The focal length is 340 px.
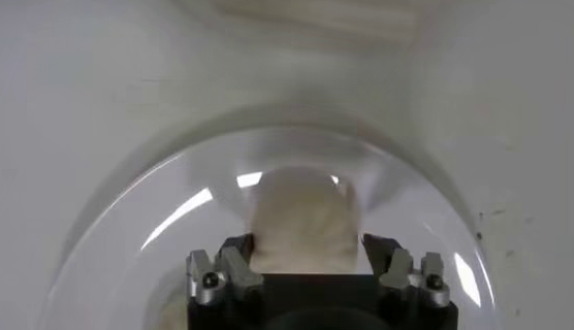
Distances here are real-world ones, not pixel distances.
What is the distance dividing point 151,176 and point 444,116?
226mm

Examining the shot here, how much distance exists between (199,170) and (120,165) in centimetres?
6.1

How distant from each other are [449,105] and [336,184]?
0.116 metres

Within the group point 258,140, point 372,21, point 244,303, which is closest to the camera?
point 244,303

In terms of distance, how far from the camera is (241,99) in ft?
0.829

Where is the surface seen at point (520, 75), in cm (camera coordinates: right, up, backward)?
(19.5, 7.4, -27.4)

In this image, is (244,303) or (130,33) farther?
(130,33)

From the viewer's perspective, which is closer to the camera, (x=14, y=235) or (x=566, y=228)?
(x=14, y=235)

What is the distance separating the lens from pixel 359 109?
0.260 meters

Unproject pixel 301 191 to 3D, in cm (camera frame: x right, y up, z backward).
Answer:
(1.2, -2.0, -25.7)

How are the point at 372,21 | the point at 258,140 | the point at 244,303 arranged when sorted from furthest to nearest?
1. the point at 372,21
2. the point at 258,140
3. the point at 244,303

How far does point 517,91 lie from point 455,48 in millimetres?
64

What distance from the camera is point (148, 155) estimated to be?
0.246 metres

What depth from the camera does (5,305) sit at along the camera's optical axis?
0.234m

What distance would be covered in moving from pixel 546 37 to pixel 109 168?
366 millimetres

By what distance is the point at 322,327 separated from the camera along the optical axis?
12.6cm

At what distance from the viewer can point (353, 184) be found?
245 mm

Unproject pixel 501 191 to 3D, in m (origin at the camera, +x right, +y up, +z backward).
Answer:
(0.174, -0.021, -0.269)

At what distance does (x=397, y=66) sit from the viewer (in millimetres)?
264

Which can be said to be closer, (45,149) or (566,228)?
(45,149)

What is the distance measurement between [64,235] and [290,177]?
16.4cm

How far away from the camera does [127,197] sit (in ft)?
0.753

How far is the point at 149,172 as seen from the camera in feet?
0.755
